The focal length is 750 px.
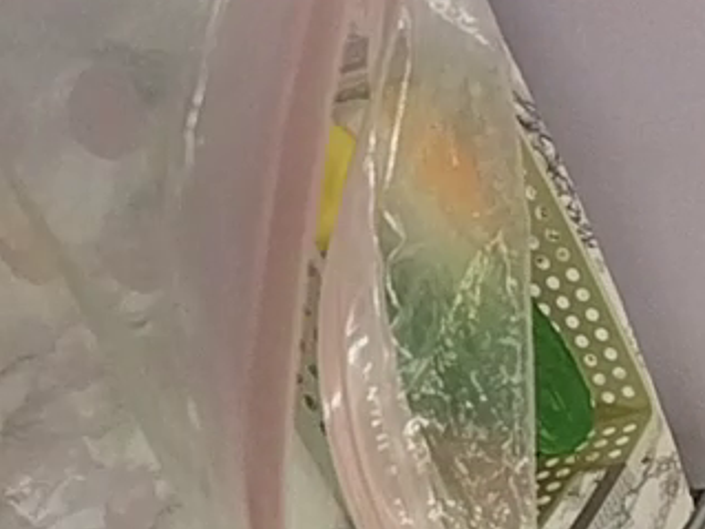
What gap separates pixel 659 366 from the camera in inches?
26.68

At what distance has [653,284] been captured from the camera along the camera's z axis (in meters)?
0.664

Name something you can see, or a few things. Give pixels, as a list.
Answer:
- pinkish zipper [299,204]

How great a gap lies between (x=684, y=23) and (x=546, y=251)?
27.9 centimetres

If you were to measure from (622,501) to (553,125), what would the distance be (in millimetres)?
349

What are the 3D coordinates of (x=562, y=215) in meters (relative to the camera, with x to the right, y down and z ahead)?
(0.133, -0.029, 0.461)

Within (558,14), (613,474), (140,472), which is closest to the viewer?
(140,472)

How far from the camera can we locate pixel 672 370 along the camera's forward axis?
671mm

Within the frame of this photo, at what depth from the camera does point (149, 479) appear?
316 millimetres

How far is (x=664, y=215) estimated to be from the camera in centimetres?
64.1

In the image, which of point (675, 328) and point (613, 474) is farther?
point (675, 328)

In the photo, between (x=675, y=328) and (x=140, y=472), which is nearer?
(x=140, y=472)

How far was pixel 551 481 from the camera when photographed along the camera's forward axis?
43.1 cm

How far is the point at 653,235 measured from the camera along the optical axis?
0.654m

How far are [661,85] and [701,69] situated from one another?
0.132 ft

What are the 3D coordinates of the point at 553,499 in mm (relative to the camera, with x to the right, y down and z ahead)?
(120, 139, 419)

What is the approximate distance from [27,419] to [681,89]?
1.875ft

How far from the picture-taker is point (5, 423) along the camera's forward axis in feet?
0.905
